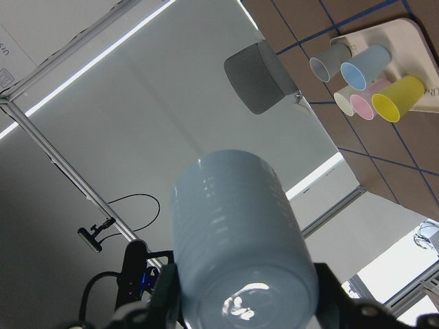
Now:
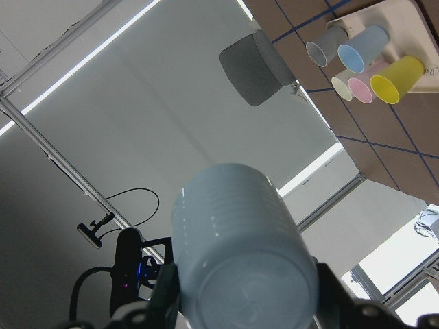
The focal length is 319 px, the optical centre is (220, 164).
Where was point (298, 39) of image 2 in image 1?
[302, 53]
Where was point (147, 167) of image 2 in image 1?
[149, 171]
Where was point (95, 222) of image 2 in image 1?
[95, 226]
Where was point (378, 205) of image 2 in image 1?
[378, 216]
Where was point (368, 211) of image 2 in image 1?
[368, 221]
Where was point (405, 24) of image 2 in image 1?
[407, 45]
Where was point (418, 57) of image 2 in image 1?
[419, 77]
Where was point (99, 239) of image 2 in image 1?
[99, 243]
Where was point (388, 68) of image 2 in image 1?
[390, 88]
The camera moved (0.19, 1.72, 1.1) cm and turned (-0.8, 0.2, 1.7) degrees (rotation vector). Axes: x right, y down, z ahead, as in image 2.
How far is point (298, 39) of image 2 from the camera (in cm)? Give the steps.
Same point in image 1: (302, 53)
Lens distortion: small
With the camera's turn undone = (302, 53) rotated by (0.8, -0.2, -1.7) degrees = (298, 46)
Shift in y = 46 - 39 = 7 px, too small to triangulate
Depth by eye ≈ 104.2 cm
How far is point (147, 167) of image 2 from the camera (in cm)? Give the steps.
Same point in image 1: (149, 171)
Lens distortion: small
With the camera's turn undone = (149, 171) rotated by (0.8, -0.2, -1.7) degrees = (148, 169)
Shift in y = 169 - 167 = 2 px, too small to triangulate
Depth by eye ≈ 248.5 cm
